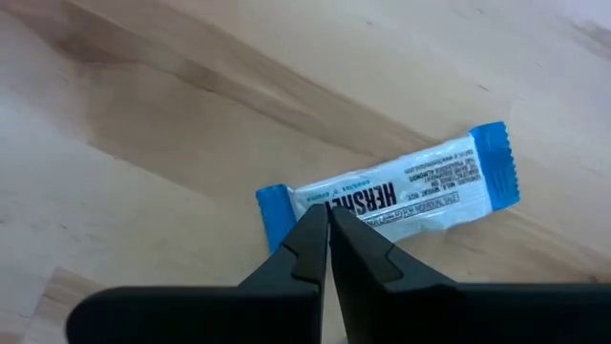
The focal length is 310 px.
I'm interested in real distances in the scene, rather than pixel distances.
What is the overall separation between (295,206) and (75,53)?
0.10 m

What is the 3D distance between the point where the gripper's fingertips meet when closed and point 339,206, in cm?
0.9

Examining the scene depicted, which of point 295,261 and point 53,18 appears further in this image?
point 53,18

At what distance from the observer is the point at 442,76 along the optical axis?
0.404 ft

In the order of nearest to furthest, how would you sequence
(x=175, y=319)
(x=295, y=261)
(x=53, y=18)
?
1. (x=175, y=319)
2. (x=295, y=261)
3. (x=53, y=18)

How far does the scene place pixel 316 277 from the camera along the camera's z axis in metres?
0.06

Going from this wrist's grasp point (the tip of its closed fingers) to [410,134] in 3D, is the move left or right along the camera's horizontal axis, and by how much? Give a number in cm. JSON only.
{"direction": "right", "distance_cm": 3.2}

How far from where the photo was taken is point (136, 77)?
0.372 feet

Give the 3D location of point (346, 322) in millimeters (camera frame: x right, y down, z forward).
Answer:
(12, 43, 87)

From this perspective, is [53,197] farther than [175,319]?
Yes

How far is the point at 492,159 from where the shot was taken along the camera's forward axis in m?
0.12

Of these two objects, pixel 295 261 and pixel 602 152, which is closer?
pixel 295 261

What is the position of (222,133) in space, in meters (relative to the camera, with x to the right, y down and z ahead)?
(-0.030, -0.014, 0.116)

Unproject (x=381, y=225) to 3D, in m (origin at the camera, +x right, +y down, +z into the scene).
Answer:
(0.029, 0.020, 0.115)

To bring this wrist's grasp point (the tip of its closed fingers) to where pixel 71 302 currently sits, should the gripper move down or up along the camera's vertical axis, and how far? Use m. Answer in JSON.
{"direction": "down", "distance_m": 0.030}

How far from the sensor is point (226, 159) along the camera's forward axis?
4.58 inches

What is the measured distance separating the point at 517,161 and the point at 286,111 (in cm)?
9.7

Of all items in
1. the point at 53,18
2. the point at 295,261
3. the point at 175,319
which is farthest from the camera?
the point at 53,18

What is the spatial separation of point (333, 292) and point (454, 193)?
2.35 inches

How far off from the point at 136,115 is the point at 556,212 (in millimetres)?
172

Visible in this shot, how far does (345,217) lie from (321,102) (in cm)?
4.8

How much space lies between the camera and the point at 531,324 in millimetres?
36

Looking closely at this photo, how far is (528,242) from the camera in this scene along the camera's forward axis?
0.13m

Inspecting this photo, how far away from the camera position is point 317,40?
119 millimetres

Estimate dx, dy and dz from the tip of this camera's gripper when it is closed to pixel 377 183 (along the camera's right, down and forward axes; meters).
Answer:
(0.017, -0.014, 0.006)

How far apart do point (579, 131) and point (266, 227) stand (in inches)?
5.34

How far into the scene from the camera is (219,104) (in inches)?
4.57
